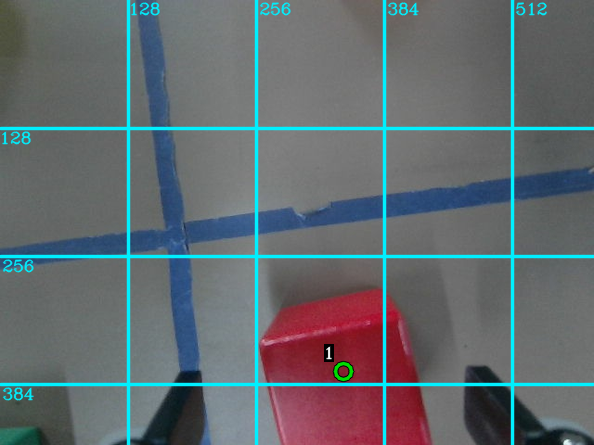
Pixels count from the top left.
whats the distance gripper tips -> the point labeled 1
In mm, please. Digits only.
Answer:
22
